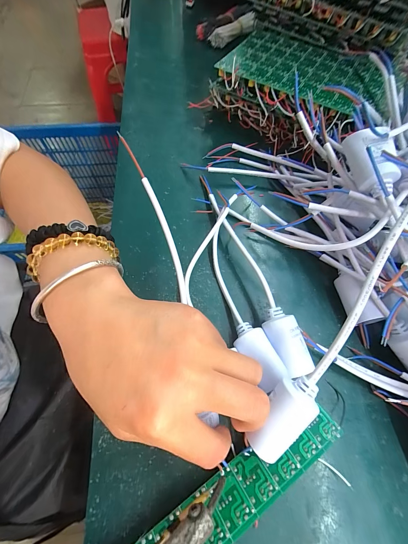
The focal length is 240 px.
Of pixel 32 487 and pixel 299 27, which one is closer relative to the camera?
pixel 32 487

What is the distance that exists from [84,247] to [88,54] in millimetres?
1299

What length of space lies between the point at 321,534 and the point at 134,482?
12.7 cm

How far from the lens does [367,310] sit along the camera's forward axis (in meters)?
0.198

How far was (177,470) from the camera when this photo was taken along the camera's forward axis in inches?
6.60

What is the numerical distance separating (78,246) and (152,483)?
17.0 cm

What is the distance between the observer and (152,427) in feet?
0.350

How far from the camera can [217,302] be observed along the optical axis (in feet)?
0.726

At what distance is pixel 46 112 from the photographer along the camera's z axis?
1757 mm

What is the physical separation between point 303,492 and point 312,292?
15.0 centimetres

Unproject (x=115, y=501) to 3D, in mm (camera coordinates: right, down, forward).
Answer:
(-58, 151, 161)

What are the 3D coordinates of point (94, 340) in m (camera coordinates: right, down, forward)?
(-0.059, 0.037, 0.130)

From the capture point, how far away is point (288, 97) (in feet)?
0.853

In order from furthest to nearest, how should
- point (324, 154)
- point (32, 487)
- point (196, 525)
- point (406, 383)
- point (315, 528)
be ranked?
point (32, 487) > point (324, 154) > point (406, 383) > point (315, 528) > point (196, 525)

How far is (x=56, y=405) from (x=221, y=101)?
422mm

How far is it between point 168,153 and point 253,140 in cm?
11.4

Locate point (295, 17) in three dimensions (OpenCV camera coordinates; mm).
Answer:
(115, -319, 306)

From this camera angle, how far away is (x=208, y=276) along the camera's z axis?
23.2 cm

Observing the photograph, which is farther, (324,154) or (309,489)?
(324,154)

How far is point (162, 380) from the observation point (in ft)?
0.376

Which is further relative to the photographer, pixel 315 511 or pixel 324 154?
pixel 324 154

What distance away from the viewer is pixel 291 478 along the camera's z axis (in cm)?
15.6

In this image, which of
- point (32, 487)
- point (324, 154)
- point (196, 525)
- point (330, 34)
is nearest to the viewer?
point (196, 525)
